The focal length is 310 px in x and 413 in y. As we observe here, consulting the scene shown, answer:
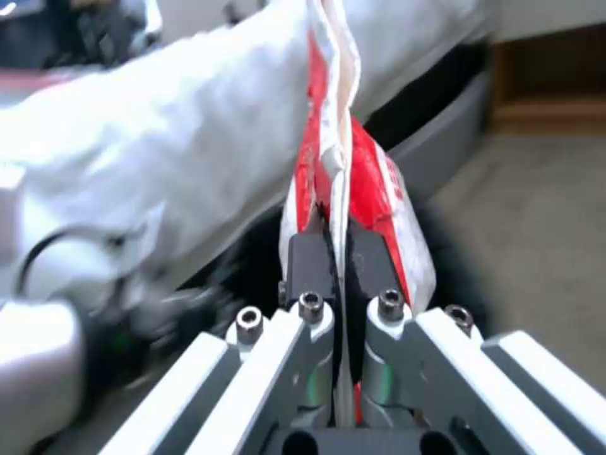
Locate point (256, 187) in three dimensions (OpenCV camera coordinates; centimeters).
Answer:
(-8.9, -5.7, 57.9)

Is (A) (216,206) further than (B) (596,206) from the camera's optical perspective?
No

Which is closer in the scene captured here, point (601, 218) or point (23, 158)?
point (23, 158)

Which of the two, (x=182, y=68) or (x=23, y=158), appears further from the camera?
(x=182, y=68)

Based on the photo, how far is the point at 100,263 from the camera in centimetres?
41.6

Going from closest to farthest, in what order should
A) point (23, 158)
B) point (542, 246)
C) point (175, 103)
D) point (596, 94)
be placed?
point (23, 158) → point (175, 103) → point (542, 246) → point (596, 94)

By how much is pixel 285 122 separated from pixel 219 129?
131 mm

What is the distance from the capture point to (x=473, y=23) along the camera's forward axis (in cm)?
99.4

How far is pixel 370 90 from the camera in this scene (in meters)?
0.737

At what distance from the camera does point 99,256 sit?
415mm

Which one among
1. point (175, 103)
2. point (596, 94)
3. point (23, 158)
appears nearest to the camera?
point (23, 158)

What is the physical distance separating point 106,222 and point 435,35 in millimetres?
906

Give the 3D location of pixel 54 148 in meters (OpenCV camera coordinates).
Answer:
(-0.325, -0.077, 0.396)

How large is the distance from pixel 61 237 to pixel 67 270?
1.29 inches

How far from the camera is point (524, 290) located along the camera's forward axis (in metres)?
0.663

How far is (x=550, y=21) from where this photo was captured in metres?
1.022

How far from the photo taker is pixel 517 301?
647 mm

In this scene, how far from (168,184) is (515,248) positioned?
79.1 cm

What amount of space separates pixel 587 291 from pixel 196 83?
0.805 metres

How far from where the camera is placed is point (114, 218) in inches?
16.79

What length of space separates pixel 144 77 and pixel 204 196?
6.20 inches

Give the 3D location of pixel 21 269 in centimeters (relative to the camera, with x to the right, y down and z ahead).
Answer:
(-34.4, 3.8, 37.0)

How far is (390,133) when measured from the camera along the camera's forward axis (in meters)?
0.885
